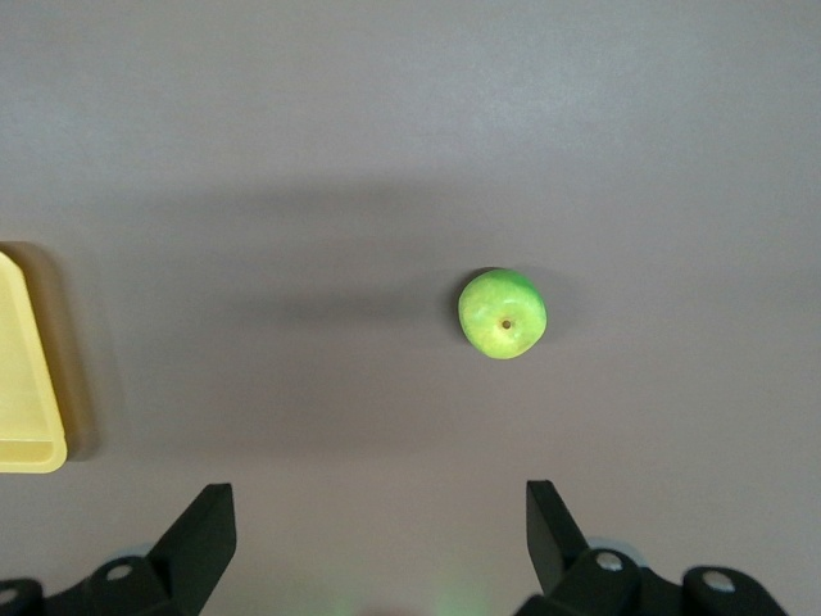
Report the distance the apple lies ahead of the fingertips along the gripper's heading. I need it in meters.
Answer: Around 0.283 m.
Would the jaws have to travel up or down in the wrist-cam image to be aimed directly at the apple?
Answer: Up.
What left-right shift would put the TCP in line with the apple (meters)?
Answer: Right: 0.095 m.
